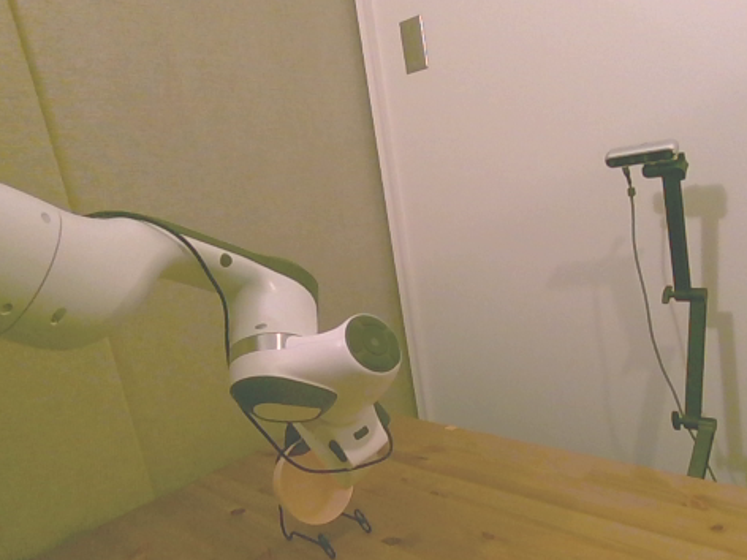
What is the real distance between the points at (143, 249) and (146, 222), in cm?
4.4
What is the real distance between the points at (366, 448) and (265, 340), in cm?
20.3
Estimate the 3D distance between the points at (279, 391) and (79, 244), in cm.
23.1
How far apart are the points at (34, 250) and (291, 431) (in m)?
0.476
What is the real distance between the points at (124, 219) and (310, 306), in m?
0.212
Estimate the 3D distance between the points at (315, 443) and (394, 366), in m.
0.221
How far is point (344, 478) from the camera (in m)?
0.800
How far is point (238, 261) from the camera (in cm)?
64.2
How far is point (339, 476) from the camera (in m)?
0.810
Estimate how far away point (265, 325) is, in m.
0.646
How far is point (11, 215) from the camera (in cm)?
42.8
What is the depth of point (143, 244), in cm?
52.7
